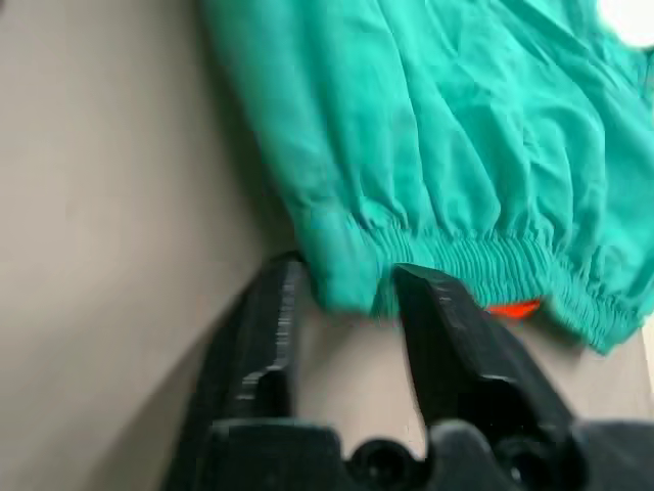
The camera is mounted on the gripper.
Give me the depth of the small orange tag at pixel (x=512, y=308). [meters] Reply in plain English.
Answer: The distance from the camera to the small orange tag at pixel (x=512, y=308) is 0.140 m.
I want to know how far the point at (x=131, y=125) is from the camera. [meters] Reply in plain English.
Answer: In this image, the depth of the point at (x=131, y=125) is roughly 0.096 m.
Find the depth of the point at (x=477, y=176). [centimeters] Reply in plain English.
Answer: The point at (x=477, y=176) lies at roughly 12.9 cm from the camera.
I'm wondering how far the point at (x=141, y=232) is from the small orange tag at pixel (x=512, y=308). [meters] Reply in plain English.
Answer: distance from the small orange tag at pixel (x=512, y=308) to the point at (x=141, y=232) is roughly 0.120 m
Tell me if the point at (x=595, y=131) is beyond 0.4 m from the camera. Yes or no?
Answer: no
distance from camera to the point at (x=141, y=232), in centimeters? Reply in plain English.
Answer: The range from the camera to the point at (x=141, y=232) is 9.2 cm.
